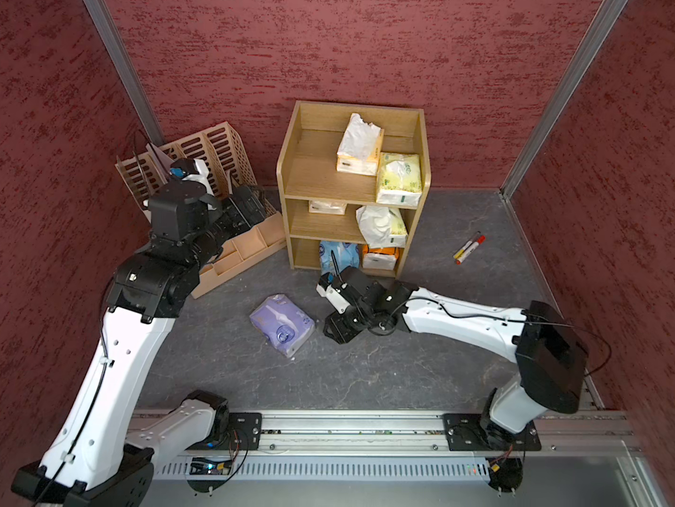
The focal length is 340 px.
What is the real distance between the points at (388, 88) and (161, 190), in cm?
73.0
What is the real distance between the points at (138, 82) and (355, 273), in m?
0.815
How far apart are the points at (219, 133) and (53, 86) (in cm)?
41.0
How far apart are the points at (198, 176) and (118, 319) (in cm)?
24.1
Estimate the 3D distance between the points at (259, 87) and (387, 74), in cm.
35.7
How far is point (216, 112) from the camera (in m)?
1.031
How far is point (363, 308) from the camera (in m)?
0.641
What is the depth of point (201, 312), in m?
0.938
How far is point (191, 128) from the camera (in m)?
1.074
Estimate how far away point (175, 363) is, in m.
0.853
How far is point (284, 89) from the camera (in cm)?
96.9
